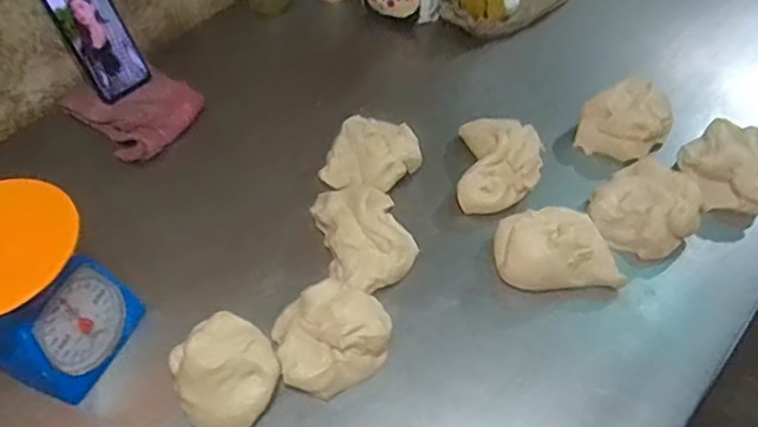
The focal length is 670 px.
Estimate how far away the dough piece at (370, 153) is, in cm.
84.0
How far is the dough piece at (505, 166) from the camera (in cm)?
82.5
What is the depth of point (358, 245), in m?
0.743
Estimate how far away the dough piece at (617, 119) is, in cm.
86.7
